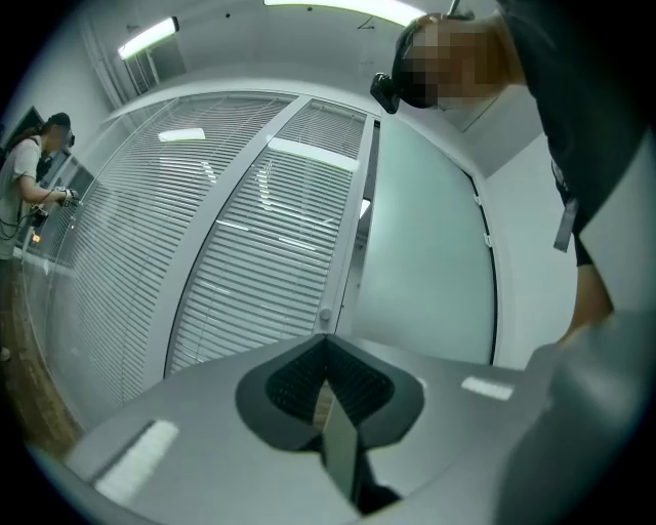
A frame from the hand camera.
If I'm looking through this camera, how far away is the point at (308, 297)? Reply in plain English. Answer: Roughly 398 millimeters.
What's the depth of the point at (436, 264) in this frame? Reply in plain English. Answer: It's 513 millimeters away.
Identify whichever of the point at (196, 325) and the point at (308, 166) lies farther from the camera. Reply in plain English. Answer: The point at (308, 166) is the farther one.
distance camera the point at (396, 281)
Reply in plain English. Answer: Depth: 466 millimeters.
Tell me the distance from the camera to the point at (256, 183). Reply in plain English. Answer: Roughly 465 millimeters.
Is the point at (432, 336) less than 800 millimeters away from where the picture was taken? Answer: yep
